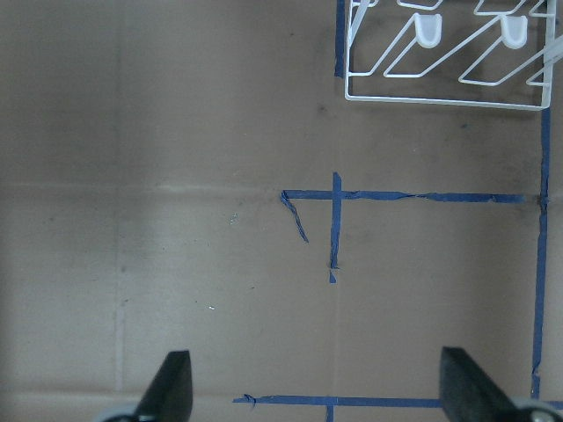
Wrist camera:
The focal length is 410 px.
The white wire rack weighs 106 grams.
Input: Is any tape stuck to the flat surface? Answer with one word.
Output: Yes
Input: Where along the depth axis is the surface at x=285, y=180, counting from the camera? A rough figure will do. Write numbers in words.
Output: Four hundred seventy-one millimetres.
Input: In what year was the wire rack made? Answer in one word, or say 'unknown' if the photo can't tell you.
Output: Unknown
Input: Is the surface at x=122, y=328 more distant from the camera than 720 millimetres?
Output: No.
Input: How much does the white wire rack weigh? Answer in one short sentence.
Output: The white wire rack weighs 106 grams.
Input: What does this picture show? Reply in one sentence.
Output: A brownish-grey surface is marked with strips of blue tape, with part of a white wire rack at the top right and two dark gripper fingertips at the bottom edge.
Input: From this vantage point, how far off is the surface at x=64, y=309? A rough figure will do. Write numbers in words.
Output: Four hundred seventy-six millimetres.
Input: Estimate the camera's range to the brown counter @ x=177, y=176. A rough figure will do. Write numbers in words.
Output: Four hundred seventy-one millimetres.
